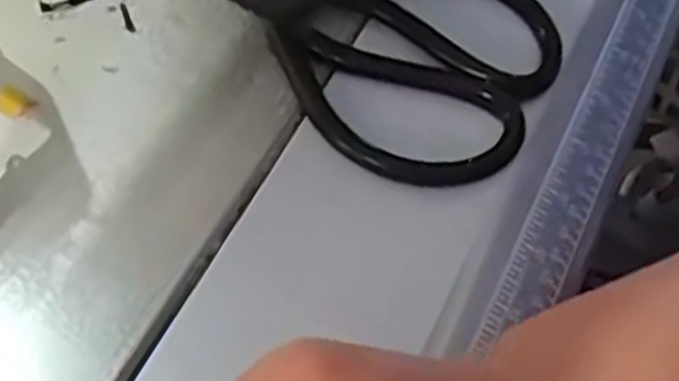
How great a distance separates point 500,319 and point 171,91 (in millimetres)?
149

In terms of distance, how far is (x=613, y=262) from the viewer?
653mm

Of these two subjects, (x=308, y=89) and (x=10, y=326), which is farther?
(x=308, y=89)

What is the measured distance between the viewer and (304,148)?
0.339 meters

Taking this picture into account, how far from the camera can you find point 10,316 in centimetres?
30.8

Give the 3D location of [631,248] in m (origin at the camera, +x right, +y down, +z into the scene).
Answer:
(0.204, 0.040, 0.647)

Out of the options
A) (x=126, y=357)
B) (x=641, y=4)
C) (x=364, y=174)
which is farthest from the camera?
(x=641, y=4)

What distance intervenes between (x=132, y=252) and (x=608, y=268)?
1.406 feet

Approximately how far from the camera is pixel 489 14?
1.223ft

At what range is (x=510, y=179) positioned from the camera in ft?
1.101

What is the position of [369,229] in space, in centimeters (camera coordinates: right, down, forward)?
(1.1, 1.4, 33.2)

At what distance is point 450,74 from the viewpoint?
35.4cm

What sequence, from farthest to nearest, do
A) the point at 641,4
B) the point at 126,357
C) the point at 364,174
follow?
the point at 641,4, the point at 364,174, the point at 126,357

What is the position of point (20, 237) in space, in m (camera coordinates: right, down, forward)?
(-0.110, 0.016, 0.322)

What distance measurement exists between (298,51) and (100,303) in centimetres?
12.2

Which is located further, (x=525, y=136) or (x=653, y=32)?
(x=653, y=32)

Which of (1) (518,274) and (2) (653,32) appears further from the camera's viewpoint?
(2) (653,32)

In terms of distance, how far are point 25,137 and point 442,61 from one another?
0.523ft

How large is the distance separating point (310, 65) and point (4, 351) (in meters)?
0.150

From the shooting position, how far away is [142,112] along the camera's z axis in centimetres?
34.8

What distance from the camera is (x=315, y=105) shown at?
346 millimetres

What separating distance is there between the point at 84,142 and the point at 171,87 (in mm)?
39

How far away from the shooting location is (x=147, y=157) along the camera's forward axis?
338 mm
